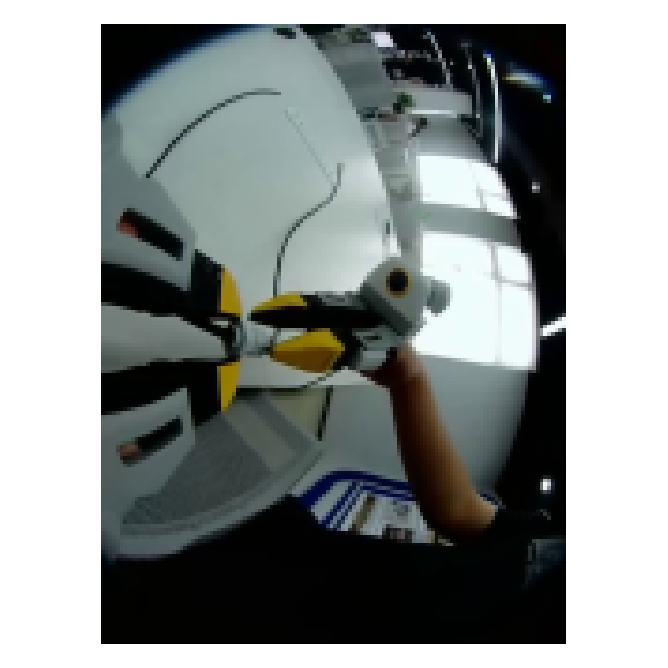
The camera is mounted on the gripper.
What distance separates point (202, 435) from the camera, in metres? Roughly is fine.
0.22 metres

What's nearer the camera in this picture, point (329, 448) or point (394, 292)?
point (394, 292)

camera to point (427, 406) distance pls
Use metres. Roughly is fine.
0.27 metres

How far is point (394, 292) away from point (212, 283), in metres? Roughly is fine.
0.17 metres

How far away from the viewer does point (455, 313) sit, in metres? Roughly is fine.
2.24 metres

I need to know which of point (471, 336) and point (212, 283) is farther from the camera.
point (471, 336)

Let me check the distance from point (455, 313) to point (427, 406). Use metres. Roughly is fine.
2.46 metres

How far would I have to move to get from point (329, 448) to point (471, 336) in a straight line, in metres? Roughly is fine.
2.23 metres

